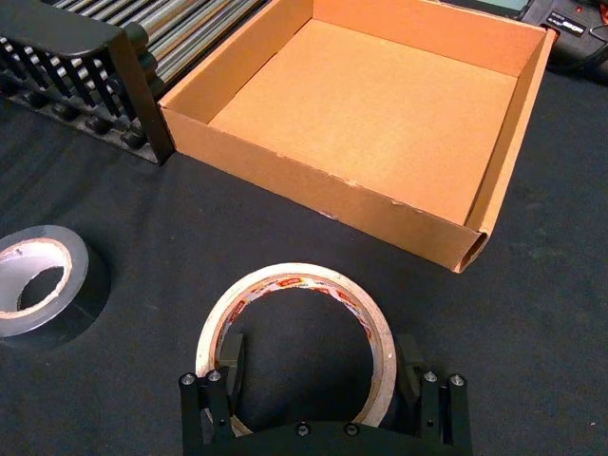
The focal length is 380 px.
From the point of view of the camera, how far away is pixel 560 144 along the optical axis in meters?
0.258

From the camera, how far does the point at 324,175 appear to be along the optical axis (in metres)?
0.197

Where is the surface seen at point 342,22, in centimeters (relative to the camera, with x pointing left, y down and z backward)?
(-3.2, -19.1, -33.6)

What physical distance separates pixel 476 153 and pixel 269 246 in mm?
155

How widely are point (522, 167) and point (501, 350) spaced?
0.129 metres

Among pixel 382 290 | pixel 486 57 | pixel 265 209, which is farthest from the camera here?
pixel 486 57

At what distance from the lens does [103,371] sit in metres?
0.179

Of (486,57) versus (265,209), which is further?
(486,57)

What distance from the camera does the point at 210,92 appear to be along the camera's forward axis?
25.9 centimetres

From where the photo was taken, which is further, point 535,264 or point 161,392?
point 535,264

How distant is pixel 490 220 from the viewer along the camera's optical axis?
0.176 m

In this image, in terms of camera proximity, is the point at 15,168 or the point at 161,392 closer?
the point at 161,392

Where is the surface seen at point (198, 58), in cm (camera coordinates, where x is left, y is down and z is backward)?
(7.3, -11.9, -25.1)

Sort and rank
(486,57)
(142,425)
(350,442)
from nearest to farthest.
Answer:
1. (350,442)
2. (142,425)
3. (486,57)

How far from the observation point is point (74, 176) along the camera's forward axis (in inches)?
9.72

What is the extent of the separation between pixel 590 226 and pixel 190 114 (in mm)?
260

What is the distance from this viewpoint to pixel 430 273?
205 millimetres

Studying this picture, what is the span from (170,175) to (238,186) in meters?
0.048

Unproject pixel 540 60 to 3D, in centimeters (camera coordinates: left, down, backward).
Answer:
(-15.7, -11.7, -24.9)

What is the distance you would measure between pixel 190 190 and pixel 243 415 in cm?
13.9

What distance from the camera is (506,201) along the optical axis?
232 millimetres

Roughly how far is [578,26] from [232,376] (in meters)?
0.339

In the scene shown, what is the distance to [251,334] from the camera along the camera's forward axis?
7.41 inches
